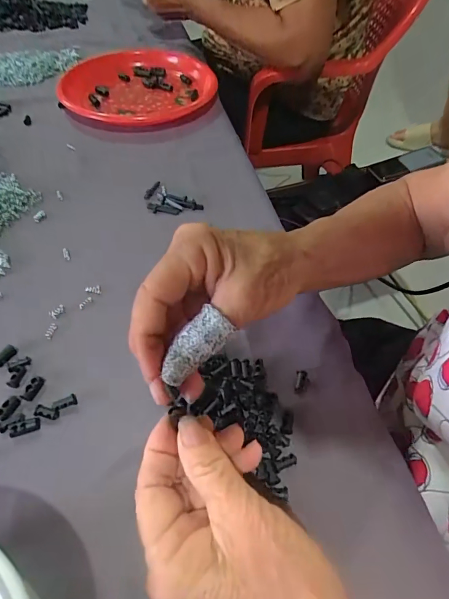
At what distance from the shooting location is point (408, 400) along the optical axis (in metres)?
0.32

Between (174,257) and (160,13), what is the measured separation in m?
0.68

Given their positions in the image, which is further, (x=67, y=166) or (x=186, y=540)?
(x=67, y=166)

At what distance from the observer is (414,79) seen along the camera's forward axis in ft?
4.36

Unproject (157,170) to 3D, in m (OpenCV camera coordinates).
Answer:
(-0.078, -0.151, 0.461)

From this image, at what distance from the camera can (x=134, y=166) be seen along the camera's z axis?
0.46 metres

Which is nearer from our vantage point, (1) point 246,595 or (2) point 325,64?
(1) point 246,595

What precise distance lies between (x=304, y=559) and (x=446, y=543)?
0.14 meters

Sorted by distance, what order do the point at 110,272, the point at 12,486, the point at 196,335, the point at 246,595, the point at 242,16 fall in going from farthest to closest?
the point at 242,16 > the point at 110,272 > the point at 12,486 > the point at 196,335 > the point at 246,595

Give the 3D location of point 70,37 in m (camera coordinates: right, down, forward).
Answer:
(-0.276, -0.470, 0.702)

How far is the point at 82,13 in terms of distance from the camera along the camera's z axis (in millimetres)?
774

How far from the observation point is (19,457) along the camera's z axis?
0.881 feet

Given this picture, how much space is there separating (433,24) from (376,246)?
1.28m

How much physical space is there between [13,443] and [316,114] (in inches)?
30.72

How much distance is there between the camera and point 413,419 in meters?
0.31

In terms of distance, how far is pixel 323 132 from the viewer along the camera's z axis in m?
0.86

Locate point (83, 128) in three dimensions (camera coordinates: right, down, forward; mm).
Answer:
(-190, -230, 528)

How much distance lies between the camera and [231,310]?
208 millimetres

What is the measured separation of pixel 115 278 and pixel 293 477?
23.2 centimetres

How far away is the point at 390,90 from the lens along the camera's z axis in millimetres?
1319

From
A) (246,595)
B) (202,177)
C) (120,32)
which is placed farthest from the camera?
(120,32)

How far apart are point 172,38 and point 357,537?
822mm

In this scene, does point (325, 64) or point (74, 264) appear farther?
point (325, 64)
